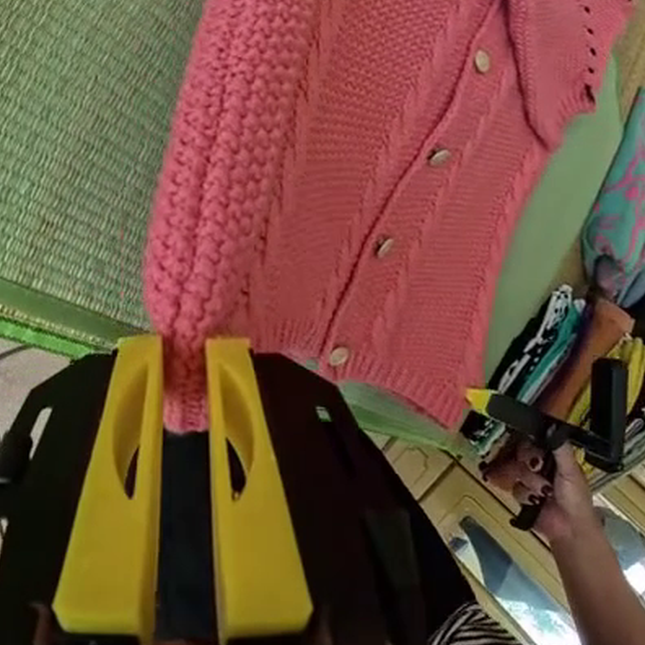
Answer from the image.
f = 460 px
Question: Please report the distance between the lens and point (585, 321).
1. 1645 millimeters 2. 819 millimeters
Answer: 2

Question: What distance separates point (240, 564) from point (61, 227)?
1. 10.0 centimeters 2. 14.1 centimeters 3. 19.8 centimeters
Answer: 3

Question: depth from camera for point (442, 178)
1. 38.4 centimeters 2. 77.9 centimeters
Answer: 1

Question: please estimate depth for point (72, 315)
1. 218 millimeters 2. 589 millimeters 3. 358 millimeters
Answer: 1

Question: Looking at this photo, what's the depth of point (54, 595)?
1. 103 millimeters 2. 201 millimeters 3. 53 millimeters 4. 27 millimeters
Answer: 3

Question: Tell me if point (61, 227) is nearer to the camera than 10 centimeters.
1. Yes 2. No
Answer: 2

